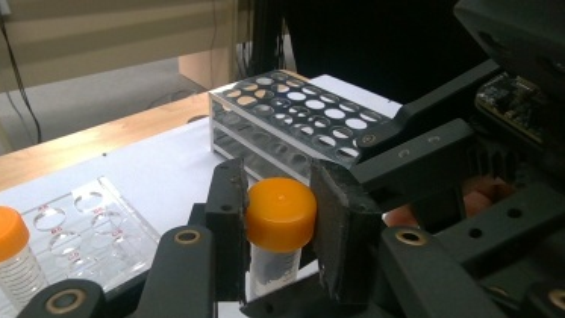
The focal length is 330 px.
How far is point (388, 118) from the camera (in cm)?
29.4
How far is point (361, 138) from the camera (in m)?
0.134
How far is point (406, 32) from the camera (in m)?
0.998
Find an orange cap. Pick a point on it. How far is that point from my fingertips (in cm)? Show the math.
Where the fingertips would meet: at (272, 187), depth ≈ 11.2 cm
Orange cap: at (282, 208), depth ≈ 9.5 cm
Ahead = object depth − fingertip depth = 9.5 − 11.2 = -1.7 cm
Right of the fingertips ≈ 0.1 cm
Down from the fingertips ≈ 0.6 cm
Distance = √(ahead² + right² + down²) = √((-1.7)² + 0.1² + 0.6²) = 1.8 cm
